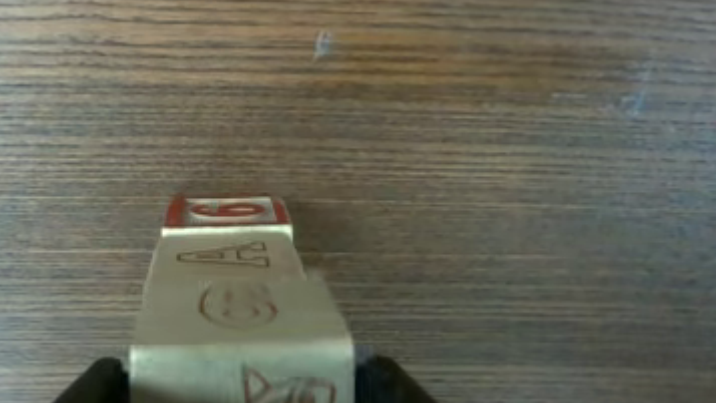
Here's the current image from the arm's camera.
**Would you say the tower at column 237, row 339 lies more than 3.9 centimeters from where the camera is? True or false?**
True

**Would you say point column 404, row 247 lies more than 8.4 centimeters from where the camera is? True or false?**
True

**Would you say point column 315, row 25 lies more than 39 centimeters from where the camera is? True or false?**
False

